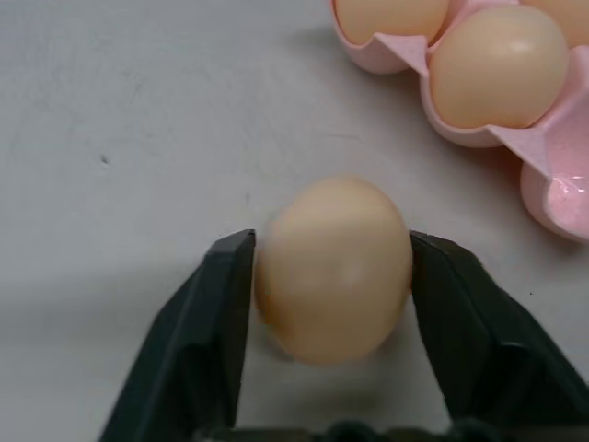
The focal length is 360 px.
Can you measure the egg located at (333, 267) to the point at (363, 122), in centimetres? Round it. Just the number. 7
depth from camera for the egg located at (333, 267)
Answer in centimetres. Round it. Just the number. 8
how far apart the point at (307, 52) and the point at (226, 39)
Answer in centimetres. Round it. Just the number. 3
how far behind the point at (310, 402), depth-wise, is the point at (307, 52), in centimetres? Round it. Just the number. 6
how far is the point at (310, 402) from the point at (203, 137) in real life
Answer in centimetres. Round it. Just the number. 9
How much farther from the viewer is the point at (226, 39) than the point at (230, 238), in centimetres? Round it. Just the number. 5
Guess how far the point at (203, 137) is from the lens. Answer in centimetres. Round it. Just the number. 13
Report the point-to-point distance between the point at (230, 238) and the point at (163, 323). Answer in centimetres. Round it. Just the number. 3
